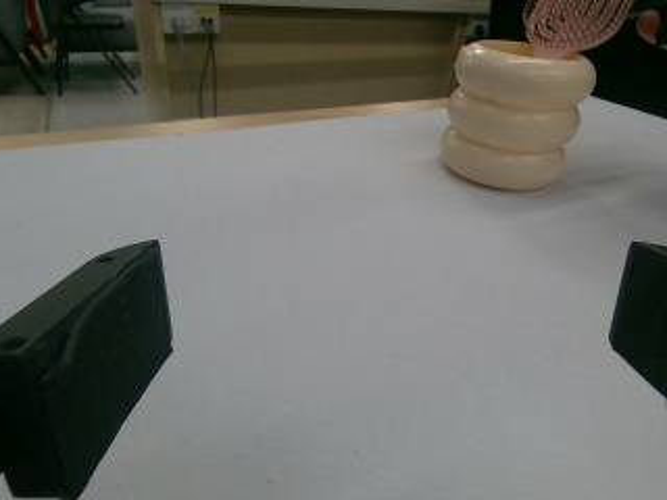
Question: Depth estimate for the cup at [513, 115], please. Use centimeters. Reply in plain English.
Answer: From the lens, the cup at [513, 115] is about 32.8cm away.

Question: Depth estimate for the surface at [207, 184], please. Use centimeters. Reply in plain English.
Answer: From the lens, the surface at [207, 184] is about 33.7cm away.

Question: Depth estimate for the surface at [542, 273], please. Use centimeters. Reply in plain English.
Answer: From the lens, the surface at [542, 273] is about 26.8cm away.

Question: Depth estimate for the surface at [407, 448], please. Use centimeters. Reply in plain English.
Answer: From the lens, the surface at [407, 448] is about 16.6cm away.

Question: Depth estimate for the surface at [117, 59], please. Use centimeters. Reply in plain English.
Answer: From the lens, the surface at [117, 59] is about 301.1cm away.

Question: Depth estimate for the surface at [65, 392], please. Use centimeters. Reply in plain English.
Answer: From the lens, the surface at [65, 392] is about 6.2cm away.

